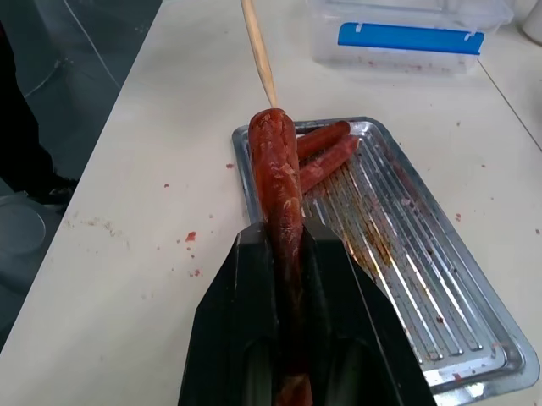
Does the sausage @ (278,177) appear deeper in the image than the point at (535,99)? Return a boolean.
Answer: False
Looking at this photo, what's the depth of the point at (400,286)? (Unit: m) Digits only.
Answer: 0.201
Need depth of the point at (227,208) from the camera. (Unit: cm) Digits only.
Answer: 23.1
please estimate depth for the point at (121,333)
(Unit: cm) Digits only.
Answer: 17.2
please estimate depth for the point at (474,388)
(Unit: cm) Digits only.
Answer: 16.8
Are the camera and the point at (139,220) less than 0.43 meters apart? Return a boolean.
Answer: True
